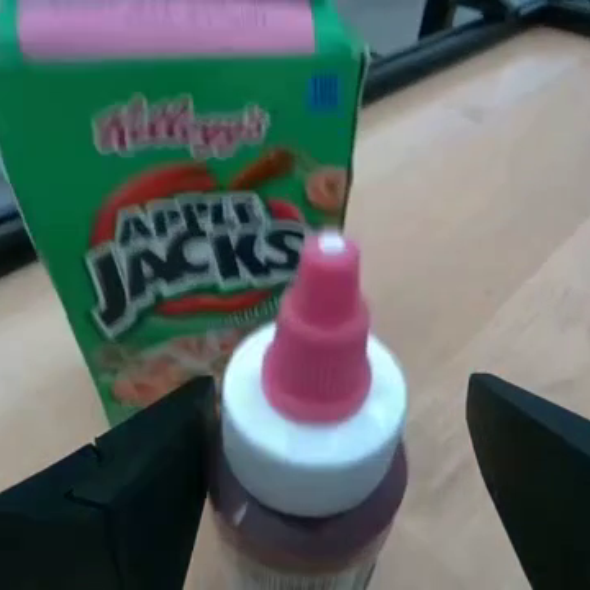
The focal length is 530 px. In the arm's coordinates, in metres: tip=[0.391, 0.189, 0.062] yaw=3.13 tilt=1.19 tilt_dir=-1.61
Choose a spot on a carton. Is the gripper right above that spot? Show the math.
Carton: at (171, 107)
Spot straight below the gripper: (309, 539)
Error right in the picture: about -0.036 m
Error up in the picture: about 0.034 m
Picture right, in the arm's axes = (cos(yaw), sin(yaw)) = (cos(3.13), sin(3.13)) = (-1.000, 0.012)
Picture up, in the arm's axes = (-sin(yaw), cos(yaw)) = (-0.012, -1.000)
Move = error right * picture right + error up * picture up = -0.036 * (-1.000, 0.012) + 0.034 * (-0.012, -1.000) = (0.036, -0.034) m
Goal = tip + move = (0.391, 0.189) + (0.036, -0.034) = (0.427, 0.155) m
Length of the move = sqrt(0.036^2 + (-0.034)^2) = 0.050 m
Lined up (within 0.02 m)? 0.050 >= 0.02, so no
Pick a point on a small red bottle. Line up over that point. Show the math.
Small red bottle: at (308, 477)
Spot straight below the gripper: (309, 539)
Error right in the picture: about -0.010 m
Error up in the picture: about -0.033 m (as if seen from straight overhead; perspective puts the point's pixel above the landing spot)
Picture right, in the arm's axes = (cos(yaw), sin(yaw)) = (cos(3.13), sin(3.13)) = (-1.000, 0.012)
Picture up, in the arm's axes = (-sin(yaw), cos(yaw)) = (-0.012, -1.000)
Move = error right * picture right + error up * picture up = -0.010 * (-1.000, 0.012) + (-0.033) * (-0.012, -1.000) = (0.010, 0.033) m
Goal = tip + move = (0.391, 0.189) + (0.010, 0.033) = (0.401, 0.222) m
Length of the move = sqrt(0.010^2 + 0.033^2) = 0.034 m
Lined up already (within 0.02 m)? 0.034 >= 0.02, so no
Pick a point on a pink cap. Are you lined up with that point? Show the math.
Pink cap: at (315, 361)
Spot straight below the gripper: (309, 539)
Error right in the picture: about -0.010 m
Error up in the picture: about -0.025 m (as if seen from straight overhead; perspective puts the point's pixel above the landing spot)
Picture right, in the arm's axes = (cos(yaw), sin(yaw)) = (cos(3.13), sin(3.13)) = (-1.000, 0.012)
Picture up, in the arm's axes = (-sin(yaw), cos(yaw)) = (-0.012, -1.000)
Move = error right * picture right + error up * picture up = -0.010 * (-1.000, 0.012) + (-0.025) * (-0.012, -1.000) = (0.010, 0.025) m
Goal = tip + move = (0.391, 0.189) + (0.010, 0.025) = (0.401, 0.214) m
Length of the move = sqrt(0.010^2 + 0.025^2) = 0.027 m
Lined up (within 0.02 m)? 0.027 >= 0.02, so no
